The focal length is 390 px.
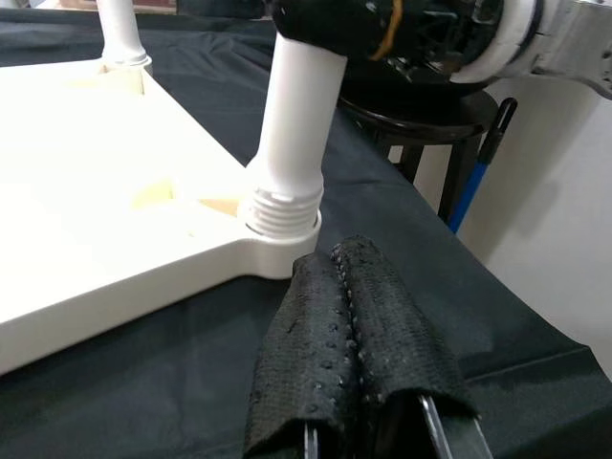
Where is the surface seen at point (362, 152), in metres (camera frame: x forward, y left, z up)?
(0.437, -0.061, 0.087)

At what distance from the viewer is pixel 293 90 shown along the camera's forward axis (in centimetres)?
19.7

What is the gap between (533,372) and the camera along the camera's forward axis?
0.756 feet

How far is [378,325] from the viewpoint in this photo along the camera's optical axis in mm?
63

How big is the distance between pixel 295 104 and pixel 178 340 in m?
0.15

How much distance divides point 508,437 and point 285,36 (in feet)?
0.76

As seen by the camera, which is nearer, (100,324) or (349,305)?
(349,305)

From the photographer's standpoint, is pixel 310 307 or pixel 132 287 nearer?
pixel 310 307

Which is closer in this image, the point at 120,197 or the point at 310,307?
the point at 310,307

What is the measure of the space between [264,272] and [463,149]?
1.796 ft

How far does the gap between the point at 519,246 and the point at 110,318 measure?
0.83 metres

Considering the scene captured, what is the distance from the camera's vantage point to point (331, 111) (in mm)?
213

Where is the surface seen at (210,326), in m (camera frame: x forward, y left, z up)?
(0.240, 0.061, -0.060)

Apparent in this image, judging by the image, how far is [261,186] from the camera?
0.23 metres

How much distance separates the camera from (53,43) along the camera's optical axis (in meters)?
0.56

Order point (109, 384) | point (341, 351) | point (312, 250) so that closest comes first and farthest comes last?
point (341, 351) < point (109, 384) < point (312, 250)

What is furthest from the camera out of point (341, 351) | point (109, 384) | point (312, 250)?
point (312, 250)

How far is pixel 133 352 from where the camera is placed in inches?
8.74

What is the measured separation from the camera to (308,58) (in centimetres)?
18.6

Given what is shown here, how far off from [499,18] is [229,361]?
9.31 inches

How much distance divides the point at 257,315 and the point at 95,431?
104 mm

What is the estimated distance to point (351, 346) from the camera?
62mm

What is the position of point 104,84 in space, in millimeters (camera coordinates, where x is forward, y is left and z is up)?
(441, 234, 166)
